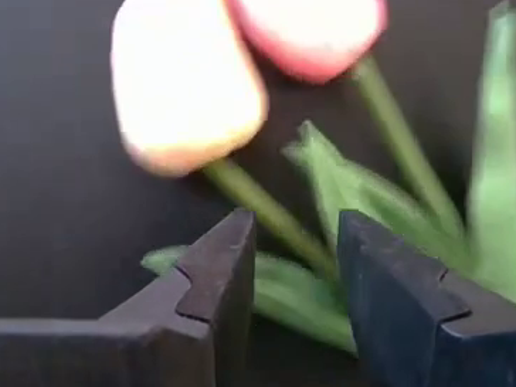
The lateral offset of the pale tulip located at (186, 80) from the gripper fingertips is 2.9cm to the left.
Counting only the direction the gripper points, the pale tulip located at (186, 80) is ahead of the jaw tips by 2.0cm.
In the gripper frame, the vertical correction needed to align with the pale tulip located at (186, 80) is 3.3cm up.
